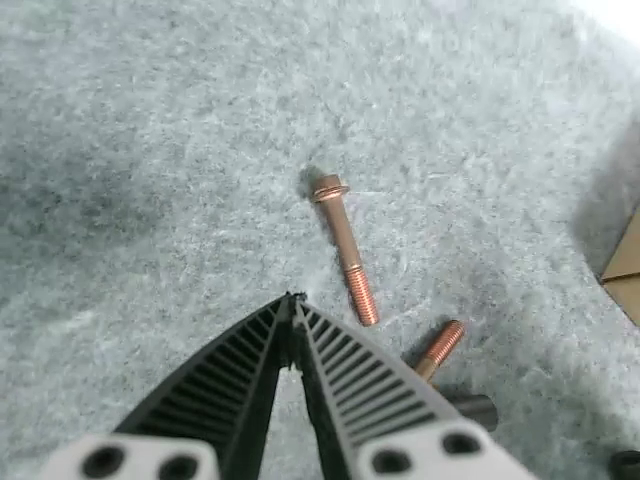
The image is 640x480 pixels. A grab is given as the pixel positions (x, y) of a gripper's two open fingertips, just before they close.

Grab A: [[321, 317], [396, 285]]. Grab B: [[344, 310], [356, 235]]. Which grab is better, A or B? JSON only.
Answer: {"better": "A", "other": "slips"}

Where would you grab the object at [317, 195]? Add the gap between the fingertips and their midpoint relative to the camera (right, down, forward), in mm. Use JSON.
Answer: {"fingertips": [[315, 262], [370, 241]], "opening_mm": 33, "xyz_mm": [11, 6, 222]}

